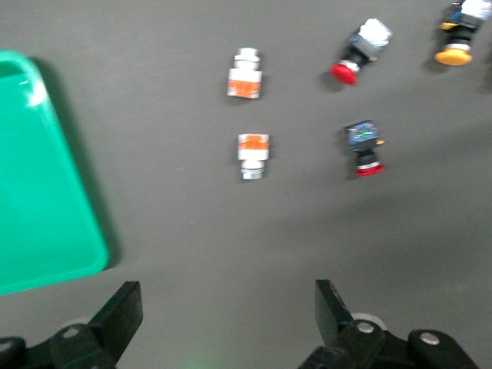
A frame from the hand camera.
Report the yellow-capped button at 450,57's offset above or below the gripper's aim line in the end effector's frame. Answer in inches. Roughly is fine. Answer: You'd move 8in up.
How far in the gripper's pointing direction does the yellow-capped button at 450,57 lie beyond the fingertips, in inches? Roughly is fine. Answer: Looks like 10in.
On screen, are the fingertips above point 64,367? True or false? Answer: True.
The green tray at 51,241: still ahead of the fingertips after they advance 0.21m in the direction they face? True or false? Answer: True
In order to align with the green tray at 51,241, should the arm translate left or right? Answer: Confirmed: left.
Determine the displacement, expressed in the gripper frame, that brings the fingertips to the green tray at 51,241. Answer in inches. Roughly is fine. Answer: Move the gripper 12in left, 2in down and 12in forward.
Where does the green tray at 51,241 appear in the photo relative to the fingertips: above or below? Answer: The green tray at 51,241 appears above the fingertips in the photo.
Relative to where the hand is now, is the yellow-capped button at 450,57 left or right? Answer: Pretty sure it's right.
